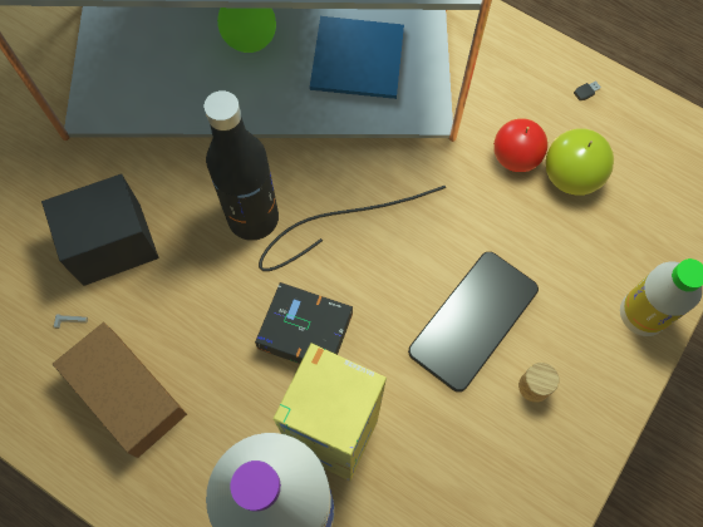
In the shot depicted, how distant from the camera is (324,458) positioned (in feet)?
2.220

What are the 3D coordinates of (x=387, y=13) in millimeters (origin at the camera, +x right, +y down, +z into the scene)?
(47, -326, 975)

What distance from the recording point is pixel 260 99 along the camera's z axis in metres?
0.925

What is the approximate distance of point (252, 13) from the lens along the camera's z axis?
35.24 inches

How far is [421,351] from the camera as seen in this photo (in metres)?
0.809

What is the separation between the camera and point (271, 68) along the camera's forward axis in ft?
3.091

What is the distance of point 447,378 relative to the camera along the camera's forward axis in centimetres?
79.8

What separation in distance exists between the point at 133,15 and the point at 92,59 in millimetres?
81

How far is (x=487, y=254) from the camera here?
851mm

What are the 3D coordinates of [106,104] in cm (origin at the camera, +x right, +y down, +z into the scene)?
(-29.8, -19.3, 92.1)

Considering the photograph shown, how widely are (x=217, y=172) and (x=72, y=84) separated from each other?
12.62 inches

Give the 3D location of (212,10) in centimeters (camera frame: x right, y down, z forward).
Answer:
(-17.9, -32.6, 97.4)

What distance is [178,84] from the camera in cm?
93.3

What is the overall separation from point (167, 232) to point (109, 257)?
81 millimetres

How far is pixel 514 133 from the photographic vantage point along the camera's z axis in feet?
2.802
